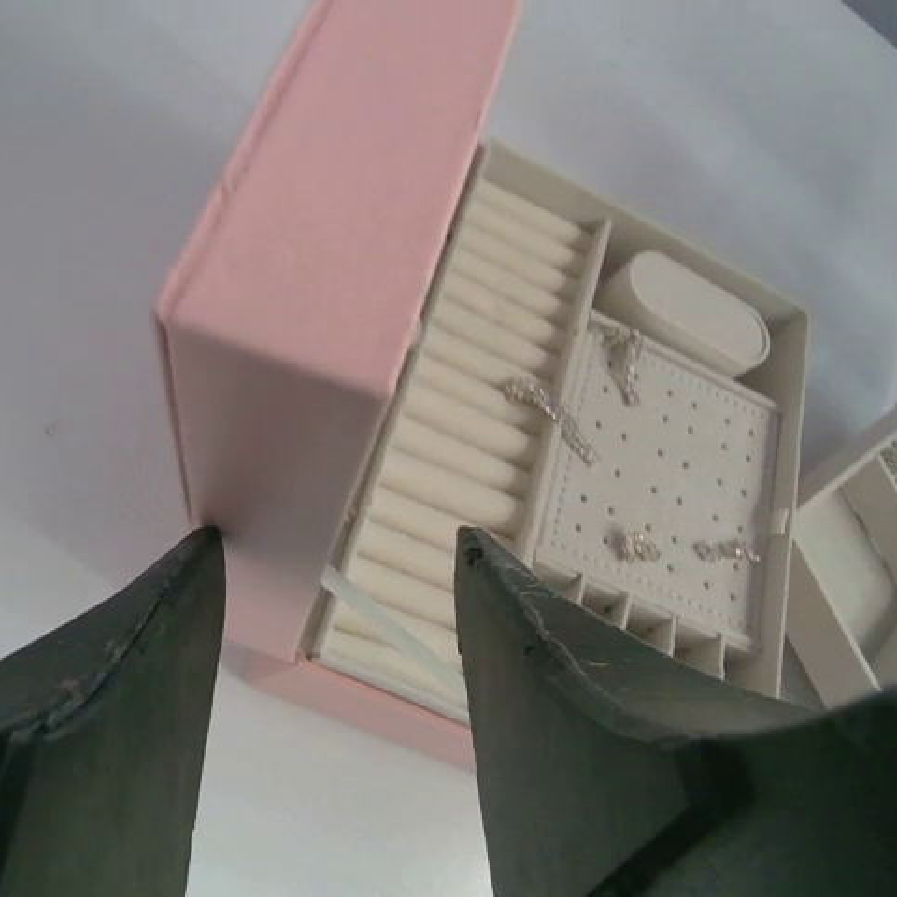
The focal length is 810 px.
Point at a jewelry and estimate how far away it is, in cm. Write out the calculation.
Pixel: (520, 391)
Edge pixels: (510, 379), (596, 452)
Span in the image = √((596 − 510)² + (452 − 379)²) = 113 px
Real span ≈ 4.2 cm
Depth = focal length × real span / span in the image = 810 × 4.2 / 113 = 30.1 cm
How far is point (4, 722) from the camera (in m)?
0.06
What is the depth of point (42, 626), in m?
0.29
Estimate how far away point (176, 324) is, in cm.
8.5
